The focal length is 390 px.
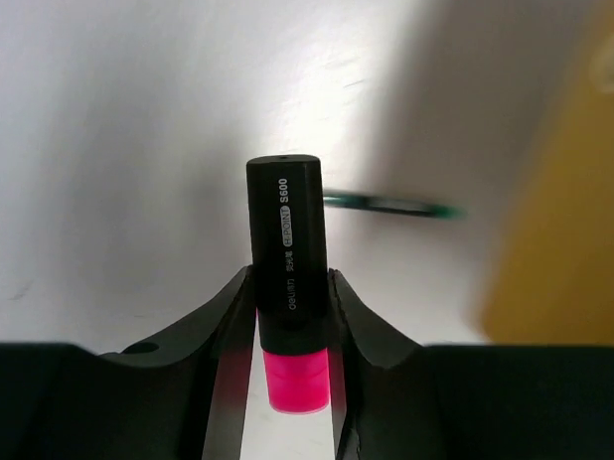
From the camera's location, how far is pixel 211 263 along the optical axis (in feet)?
0.808

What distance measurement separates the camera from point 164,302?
0.248 metres

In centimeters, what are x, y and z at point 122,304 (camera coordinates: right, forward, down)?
(-11.6, 24.3, 4.7)

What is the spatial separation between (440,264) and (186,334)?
22.7cm

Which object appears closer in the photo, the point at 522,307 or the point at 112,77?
the point at 112,77

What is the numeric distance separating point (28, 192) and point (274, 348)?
17.7 centimetres

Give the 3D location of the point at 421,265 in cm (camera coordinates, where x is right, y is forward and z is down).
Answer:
(8.1, 27.4, 2.5)

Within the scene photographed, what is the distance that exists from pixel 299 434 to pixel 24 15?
1.029 feet

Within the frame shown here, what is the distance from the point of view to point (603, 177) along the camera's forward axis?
11.05 inches

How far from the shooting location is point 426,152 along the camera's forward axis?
0.252 metres

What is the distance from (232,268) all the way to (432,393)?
0.741ft

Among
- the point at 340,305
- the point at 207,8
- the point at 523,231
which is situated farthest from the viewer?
the point at 523,231

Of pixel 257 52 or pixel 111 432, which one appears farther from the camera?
pixel 257 52

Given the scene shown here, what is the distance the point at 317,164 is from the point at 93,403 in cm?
10.1

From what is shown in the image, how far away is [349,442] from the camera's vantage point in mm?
67

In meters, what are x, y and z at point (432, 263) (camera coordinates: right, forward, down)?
(0.089, 0.275, 0.024)

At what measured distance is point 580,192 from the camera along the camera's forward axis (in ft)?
0.920

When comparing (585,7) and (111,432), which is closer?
(111,432)

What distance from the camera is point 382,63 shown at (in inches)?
9.15

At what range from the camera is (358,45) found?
0.227m

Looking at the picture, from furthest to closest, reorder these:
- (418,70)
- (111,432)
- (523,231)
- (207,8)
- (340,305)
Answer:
(523,231) → (418,70) → (207,8) → (340,305) → (111,432)

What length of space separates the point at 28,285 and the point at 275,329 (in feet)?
0.597

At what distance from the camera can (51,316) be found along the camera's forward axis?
237 millimetres
